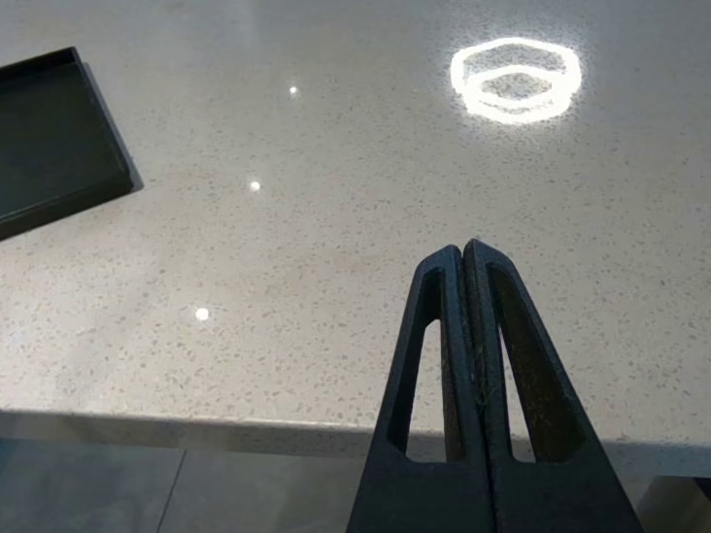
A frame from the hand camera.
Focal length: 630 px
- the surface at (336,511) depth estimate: 110.9 centimeters
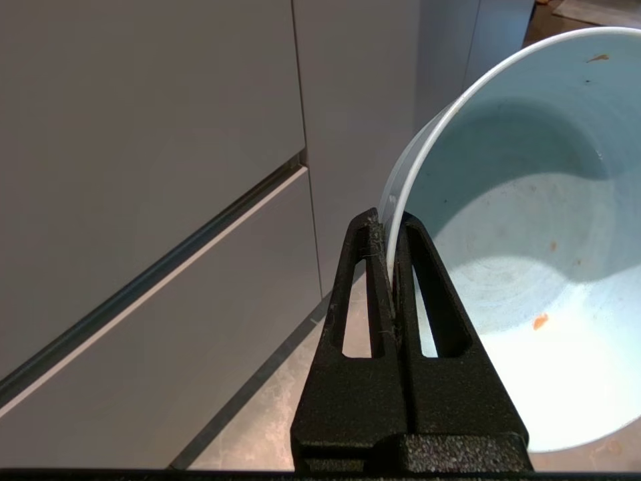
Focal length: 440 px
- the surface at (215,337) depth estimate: 56.9 centimeters
